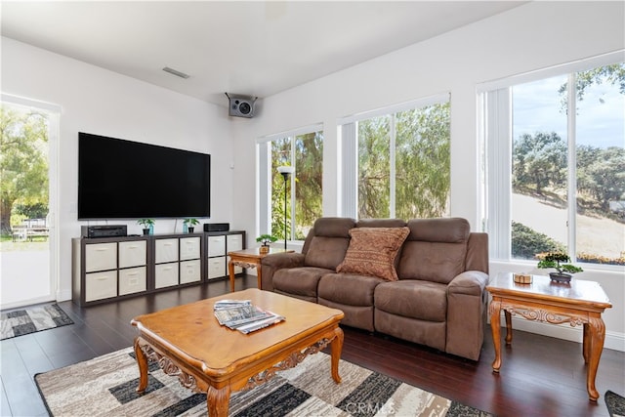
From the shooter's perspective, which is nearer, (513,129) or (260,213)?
(513,129)

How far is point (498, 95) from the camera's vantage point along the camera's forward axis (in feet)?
10.0

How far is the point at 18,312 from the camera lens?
3.35m

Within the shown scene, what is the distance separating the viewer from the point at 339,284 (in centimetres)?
277

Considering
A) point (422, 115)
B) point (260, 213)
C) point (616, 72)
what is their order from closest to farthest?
point (616, 72) → point (422, 115) → point (260, 213)

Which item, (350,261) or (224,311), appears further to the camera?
(350,261)

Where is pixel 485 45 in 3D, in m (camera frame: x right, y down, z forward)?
(1.68, -1.58, 3.05)

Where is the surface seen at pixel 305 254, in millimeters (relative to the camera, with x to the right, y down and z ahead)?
(-86, 540, 3709)

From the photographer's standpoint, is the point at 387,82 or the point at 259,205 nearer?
the point at 387,82

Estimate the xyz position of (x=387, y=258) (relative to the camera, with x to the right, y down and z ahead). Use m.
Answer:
(0.69, 0.46, 2.90)

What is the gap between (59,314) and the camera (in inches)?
128

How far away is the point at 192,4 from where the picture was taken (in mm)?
2787

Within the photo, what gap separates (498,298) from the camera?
6.86 ft

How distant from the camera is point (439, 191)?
346cm

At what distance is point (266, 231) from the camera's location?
208 inches

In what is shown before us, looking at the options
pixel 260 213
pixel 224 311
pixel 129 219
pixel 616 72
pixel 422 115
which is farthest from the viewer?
pixel 260 213

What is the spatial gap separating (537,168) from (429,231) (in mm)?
1129

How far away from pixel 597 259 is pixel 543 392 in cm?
140

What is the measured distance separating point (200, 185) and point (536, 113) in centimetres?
453

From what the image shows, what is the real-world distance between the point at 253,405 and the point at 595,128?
332 cm

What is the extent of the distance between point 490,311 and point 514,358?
1.68 feet

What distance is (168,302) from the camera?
3.77 m

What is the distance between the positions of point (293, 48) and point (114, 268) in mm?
3362
